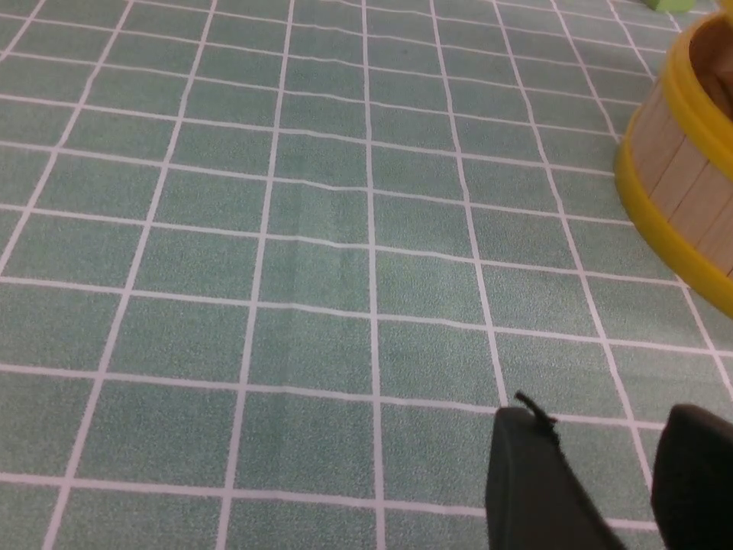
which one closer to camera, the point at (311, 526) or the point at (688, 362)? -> The point at (311, 526), it seems.
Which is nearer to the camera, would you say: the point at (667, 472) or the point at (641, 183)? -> That's the point at (667, 472).
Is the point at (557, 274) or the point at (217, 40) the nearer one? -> That's the point at (557, 274).
